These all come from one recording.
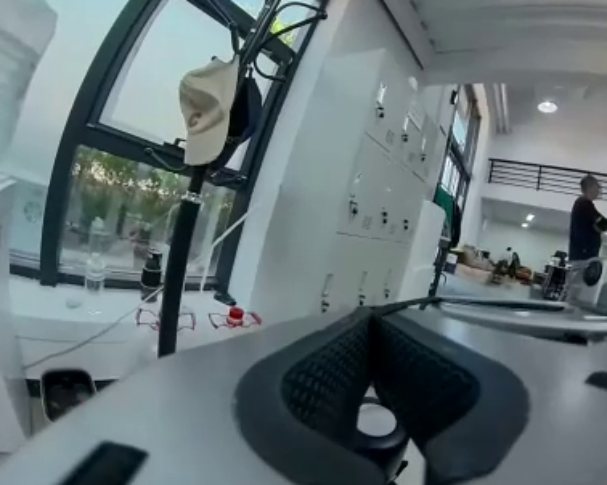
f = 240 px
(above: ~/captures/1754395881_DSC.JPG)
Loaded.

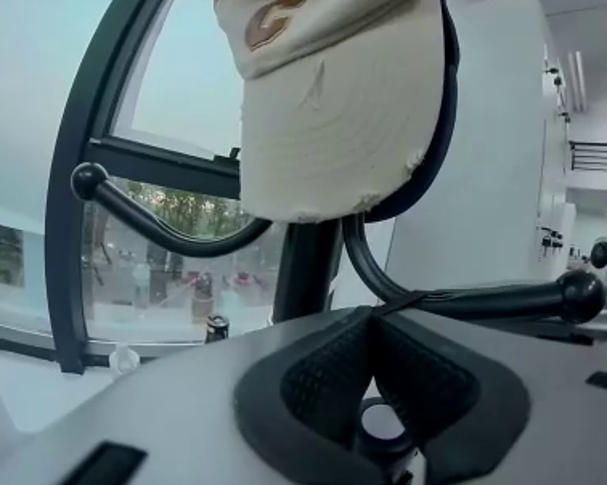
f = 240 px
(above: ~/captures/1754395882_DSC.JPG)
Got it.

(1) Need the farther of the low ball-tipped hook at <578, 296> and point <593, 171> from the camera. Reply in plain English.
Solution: The farther one is point <593, 171>.
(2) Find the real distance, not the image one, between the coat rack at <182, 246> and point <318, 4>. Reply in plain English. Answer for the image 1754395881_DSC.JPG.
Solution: 181.7 cm or so.
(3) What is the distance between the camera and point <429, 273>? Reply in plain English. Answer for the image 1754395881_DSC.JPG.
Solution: Point <429, 273> sits about 181.3 cm away.
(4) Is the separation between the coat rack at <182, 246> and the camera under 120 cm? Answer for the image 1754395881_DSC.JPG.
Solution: Yes.
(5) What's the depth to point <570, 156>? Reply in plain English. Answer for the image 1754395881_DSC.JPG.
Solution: I'd say 350.5 cm.
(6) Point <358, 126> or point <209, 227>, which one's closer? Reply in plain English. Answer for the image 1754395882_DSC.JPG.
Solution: That would be point <358, 126>.
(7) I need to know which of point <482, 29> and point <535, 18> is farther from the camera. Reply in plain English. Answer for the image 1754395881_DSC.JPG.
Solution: Point <482, 29> sits farther back.
